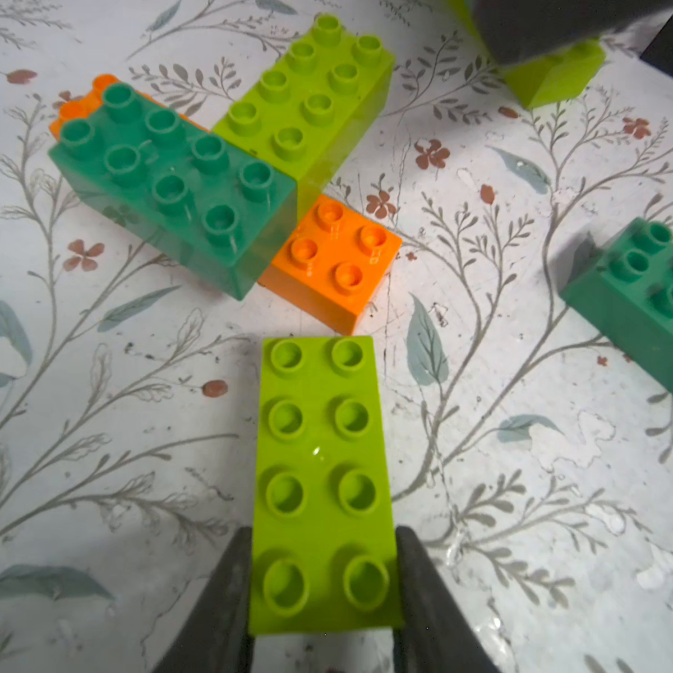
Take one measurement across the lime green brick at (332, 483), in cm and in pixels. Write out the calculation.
Real span ≈ 3.0 cm
Endpoints: (255, 487), (388, 481)
Span in the image = √((388 - 255)² + (487 - 481)²) = 133 px
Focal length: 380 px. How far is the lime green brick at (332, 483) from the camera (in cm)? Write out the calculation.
Depth = focal length · real span / span in the image = 380 · 3.0 / 133 = 8.6 cm
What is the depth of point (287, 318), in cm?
12.9
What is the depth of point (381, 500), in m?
0.083
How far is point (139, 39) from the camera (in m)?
0.173
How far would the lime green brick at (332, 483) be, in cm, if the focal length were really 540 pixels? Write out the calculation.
Depth = focal length · real span / span in the image = 540 · 3.0 / 133 = 12.2 cm
